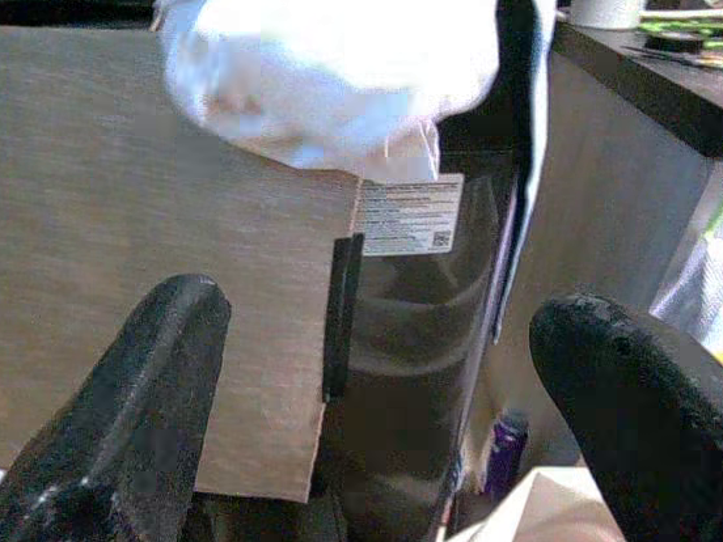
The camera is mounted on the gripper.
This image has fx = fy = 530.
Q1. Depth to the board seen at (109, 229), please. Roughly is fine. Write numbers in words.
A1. twenty-nine centimetres

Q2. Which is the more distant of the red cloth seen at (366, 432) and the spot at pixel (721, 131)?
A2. no red cloth in view

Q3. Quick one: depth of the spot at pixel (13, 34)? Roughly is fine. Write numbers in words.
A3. twenty-five centimetres

